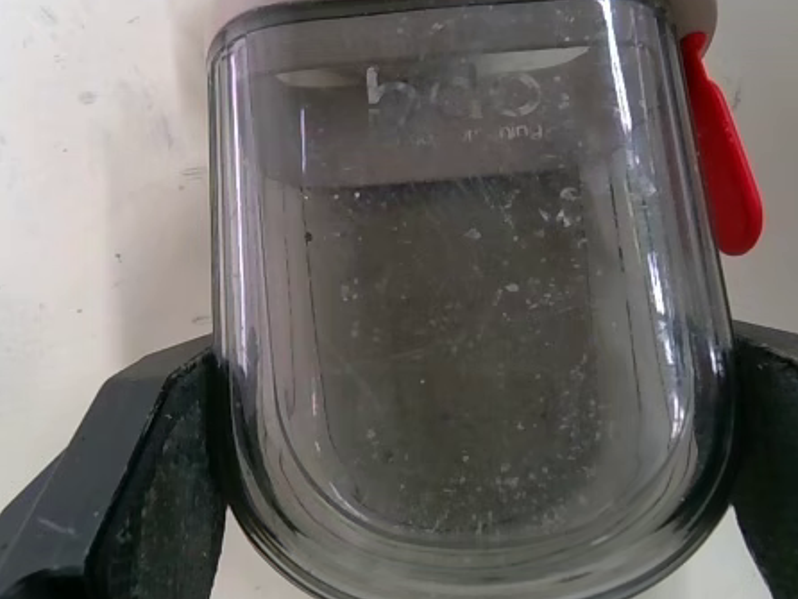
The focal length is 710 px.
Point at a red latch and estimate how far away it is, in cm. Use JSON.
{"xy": [721, 151], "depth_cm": 9.6}
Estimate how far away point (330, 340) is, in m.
0.085
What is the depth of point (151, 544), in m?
0.068
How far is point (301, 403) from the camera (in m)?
0.083
